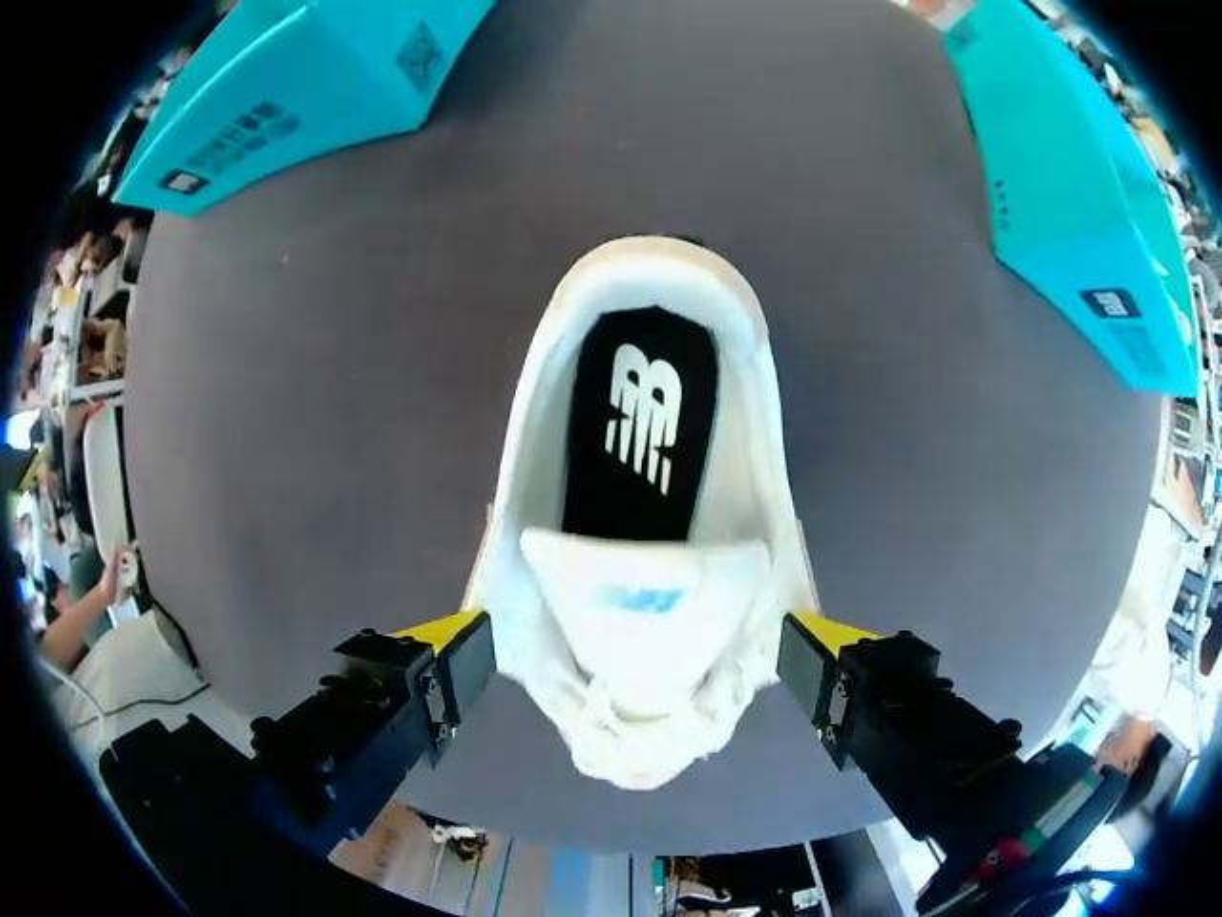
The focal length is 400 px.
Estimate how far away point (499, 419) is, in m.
0.20
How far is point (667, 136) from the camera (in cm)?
16.9
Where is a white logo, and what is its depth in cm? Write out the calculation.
Location: (646, 390)
Opposite edges: (621, 416), (676, 422)
Apparent span = √((676 − 621)² + (422 − 416)²) = 55 px
Real span ≈ 2.3 cm
Distance from the camera = focal length × real span ÷ apparent span = 400 × 2.3 ÷ 55 = 16.7 cm
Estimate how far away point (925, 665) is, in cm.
6.0
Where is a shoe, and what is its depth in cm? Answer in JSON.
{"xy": [642, 568], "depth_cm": 11.0}
